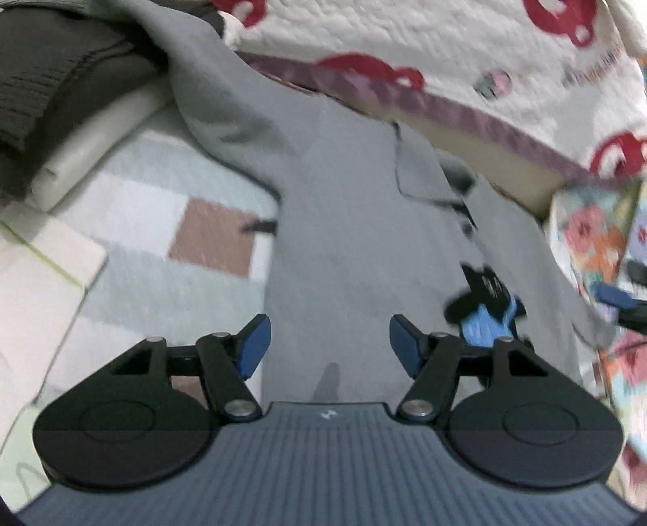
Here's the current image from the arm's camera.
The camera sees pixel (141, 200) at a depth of 0.227 m.
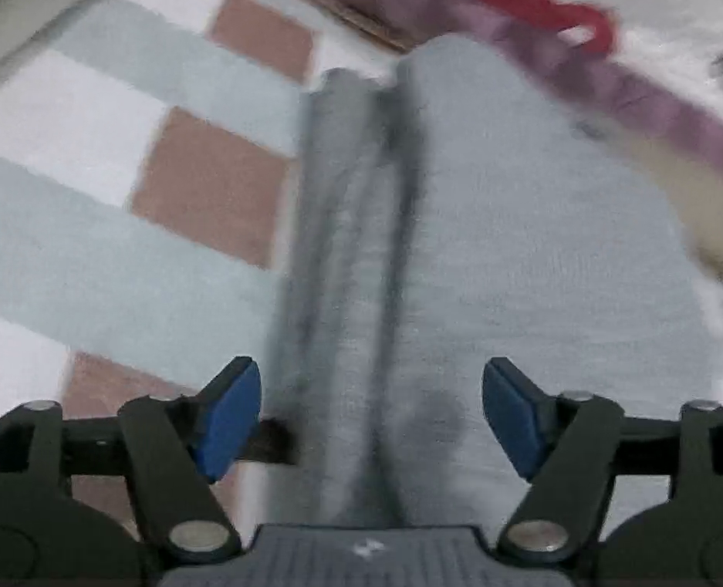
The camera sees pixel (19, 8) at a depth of 0.188 m.
